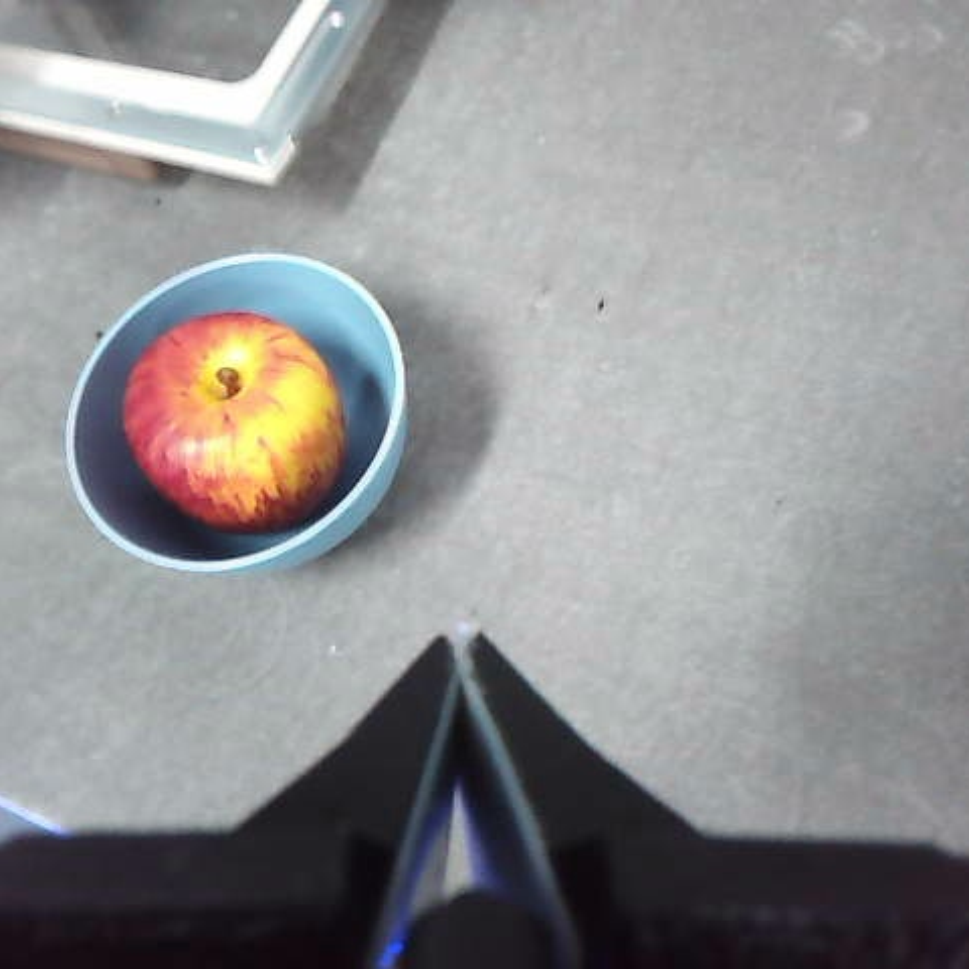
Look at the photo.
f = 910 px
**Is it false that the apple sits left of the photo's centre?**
no

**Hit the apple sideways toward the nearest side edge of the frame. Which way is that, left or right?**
left

